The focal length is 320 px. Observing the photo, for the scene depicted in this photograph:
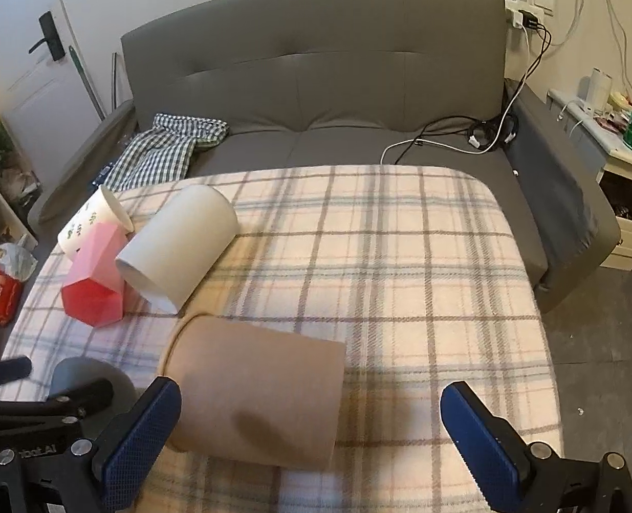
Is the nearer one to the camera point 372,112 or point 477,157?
point 477,157

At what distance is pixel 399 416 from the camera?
0.583 feet

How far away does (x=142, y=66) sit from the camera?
2.537 feet

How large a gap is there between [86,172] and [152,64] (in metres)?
0.397

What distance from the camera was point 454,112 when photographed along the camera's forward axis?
743mm

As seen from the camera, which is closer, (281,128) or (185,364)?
(185,364)

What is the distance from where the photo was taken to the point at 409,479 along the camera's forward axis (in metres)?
0.149

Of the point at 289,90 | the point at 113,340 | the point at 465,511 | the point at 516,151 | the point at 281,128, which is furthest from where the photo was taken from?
the point at 281,128

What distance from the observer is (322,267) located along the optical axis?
10.47 inches

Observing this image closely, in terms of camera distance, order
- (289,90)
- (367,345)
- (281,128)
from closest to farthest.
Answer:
(367,345), (289,90), (281,128)

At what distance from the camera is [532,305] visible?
21.6 cm

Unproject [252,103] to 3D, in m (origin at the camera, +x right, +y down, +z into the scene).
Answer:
(-0.183, -0.451, 0.833)

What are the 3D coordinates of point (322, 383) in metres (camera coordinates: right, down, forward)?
(0.003, 0.055, 0.130)

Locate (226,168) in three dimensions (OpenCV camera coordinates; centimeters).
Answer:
(-22.6, -23.0, 76.4)

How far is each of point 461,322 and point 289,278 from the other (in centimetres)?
14.3

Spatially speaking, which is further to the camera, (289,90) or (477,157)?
(289,90)

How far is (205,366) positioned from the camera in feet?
0.432

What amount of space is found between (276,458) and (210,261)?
17.3 centimetres

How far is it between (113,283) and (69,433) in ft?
0.570

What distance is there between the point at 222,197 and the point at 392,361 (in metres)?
0.189

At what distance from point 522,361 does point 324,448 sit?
0.540 feet

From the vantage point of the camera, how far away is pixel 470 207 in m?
0.297

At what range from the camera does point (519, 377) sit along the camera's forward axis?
0.180 metres
